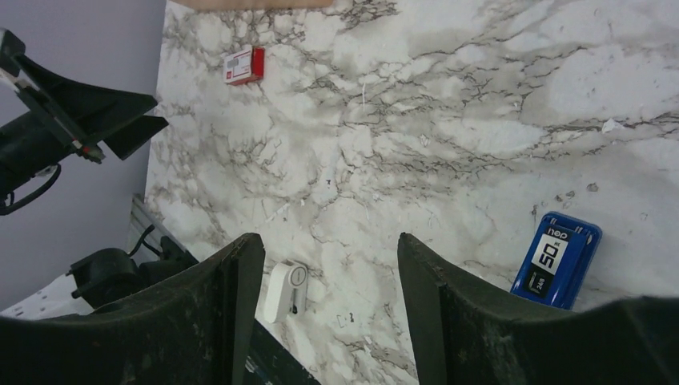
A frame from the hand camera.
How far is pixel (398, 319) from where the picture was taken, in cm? 30.4 cm.
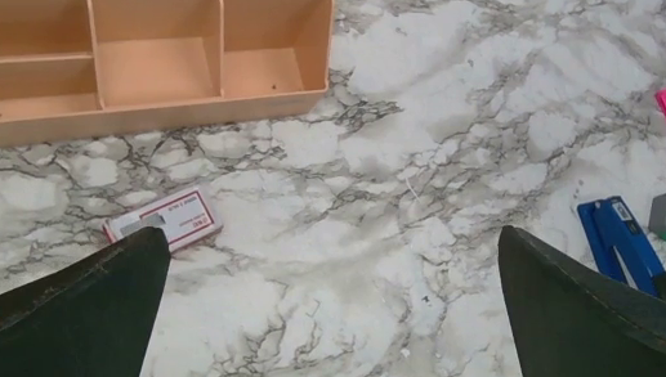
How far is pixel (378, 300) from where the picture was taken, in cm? 44.0 cm.
